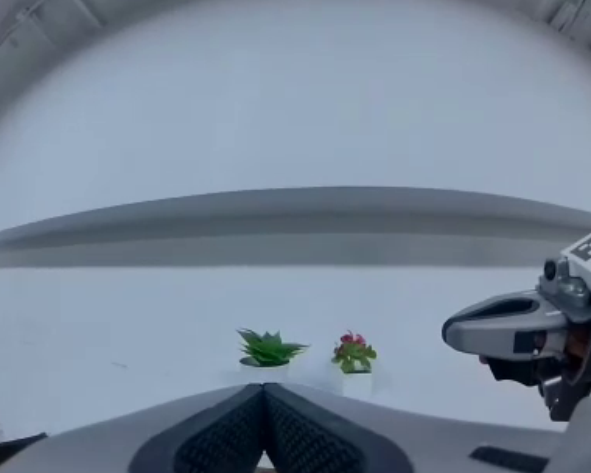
Prompt: What's the camera's distance to the spot at [160, 339]?
Response: Close to 0.605 metres.

Prompt: What's the camera's distance to the spot at [248, 259]?
Response: Close to 0.681 metres.

Prompt: What's the camera's distance to the spot at [330, 366]?
Response: Close to 0.581 metres.

Prompt: What's the camera's distance to the spot at [263, 378]?
Response: Close to 0.404 metres.

Prompt: What's the camera's distance to the spot at [349, 297]?
Response: Close to 0.638 metres.

Prompt: What's the camera's distance to the spot at [223, 246]?
Response: Close to 0.696 metres.

